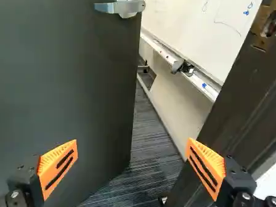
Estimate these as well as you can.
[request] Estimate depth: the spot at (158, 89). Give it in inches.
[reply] 66.2 in
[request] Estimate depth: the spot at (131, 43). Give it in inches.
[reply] 21.0 in
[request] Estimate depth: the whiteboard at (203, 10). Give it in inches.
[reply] 30.5 in
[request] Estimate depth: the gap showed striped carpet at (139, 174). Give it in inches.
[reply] 41.5 in
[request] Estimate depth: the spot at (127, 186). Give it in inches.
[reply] 38.6 in
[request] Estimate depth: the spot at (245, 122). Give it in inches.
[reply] 10.3 in
